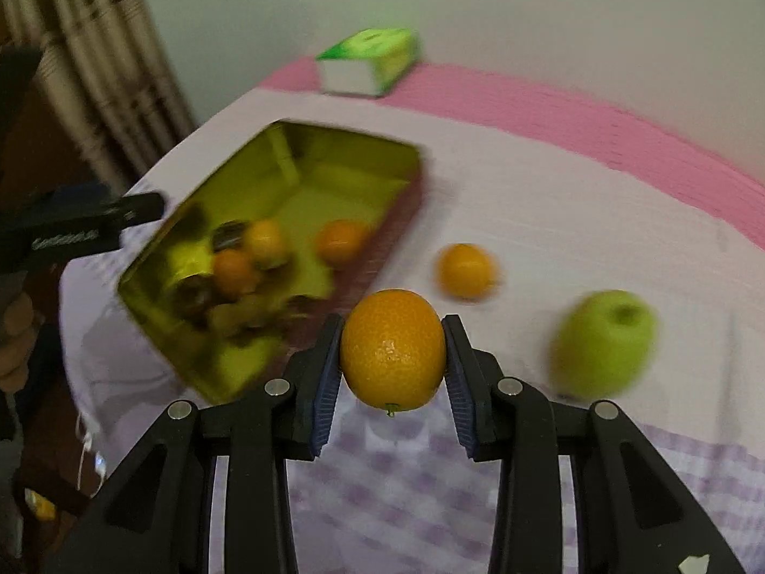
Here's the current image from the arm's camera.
With the camera turned upside down around its lens axis, which side of the green pear would the smaller orange located at (467, 271) be on, left or right?
right
Suppose a hand passes sideways just in front of the lens, blocking the smaller orange located at (467, 271) later than the green pear. From which side, right or left, did it enter?
right
Would the smaller orange located at (467, 271) need a longer hook than the green pear to pull it in to the camera?
yes
